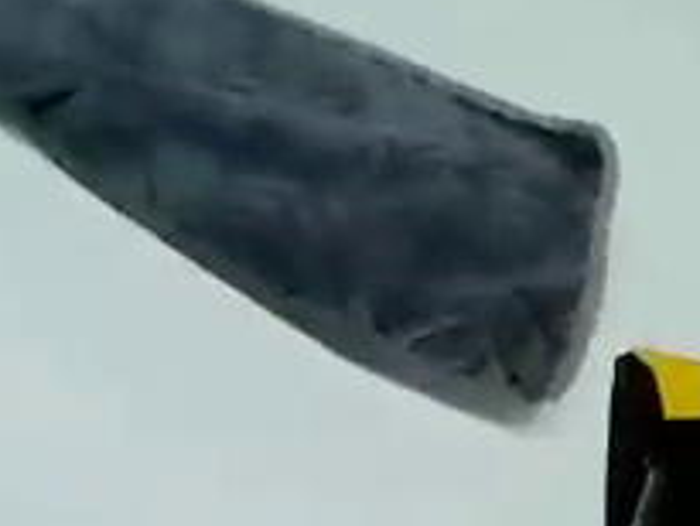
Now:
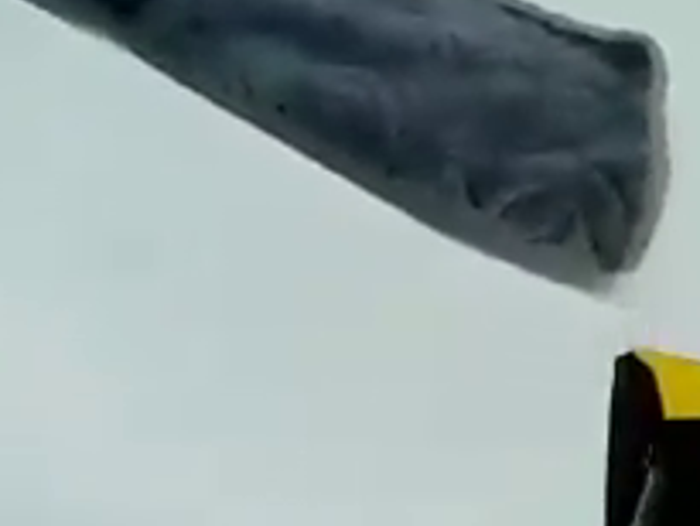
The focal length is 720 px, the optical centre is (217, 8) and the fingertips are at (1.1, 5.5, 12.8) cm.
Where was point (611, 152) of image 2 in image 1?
[543, 276]
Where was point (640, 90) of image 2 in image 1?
[587, 194]
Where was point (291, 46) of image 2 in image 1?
[207, 155]
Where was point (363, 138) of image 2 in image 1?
[273, 259]
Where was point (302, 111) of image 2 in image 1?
[209, 229]
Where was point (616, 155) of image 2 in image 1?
[547, 279]
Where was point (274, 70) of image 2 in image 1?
[185, 183]
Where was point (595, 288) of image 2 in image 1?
[513, 421]
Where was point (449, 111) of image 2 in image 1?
[371, 226]
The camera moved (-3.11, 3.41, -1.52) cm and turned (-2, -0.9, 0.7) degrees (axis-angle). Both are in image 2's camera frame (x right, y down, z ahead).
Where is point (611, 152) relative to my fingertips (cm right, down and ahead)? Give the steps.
In image 1: (543, 276)
Lens distortion: too large to triangulate
Depth by eye: about 25.6 cm
Right of the camera: about 15.9 cm
Down from the camera: about 5.8 cm
From the fingertips = (right, down, depth) - fingertips = (15.9, 5.8, 25.6) - (1.1, 5.5, 12.8) = (14.8, 0.3, 12.8) cm
Is that point where the fingertips would close? no
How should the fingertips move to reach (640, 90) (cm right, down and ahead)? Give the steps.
In image 1: (587, 194)
Lens distortion: too large to triangulate
Depth by eye: about 30.8 cm
Right of the camera: about 20.7 cm
Down from the camera: about 4.0 cm
From the fingertips = (right, down, depth) - fingertips = (20.7, 4.0, 30.8) - (1.1, 5.5, 12.8) = (19.6, -1.5, 18.0) cm
Is that point where the fingertips would close? no
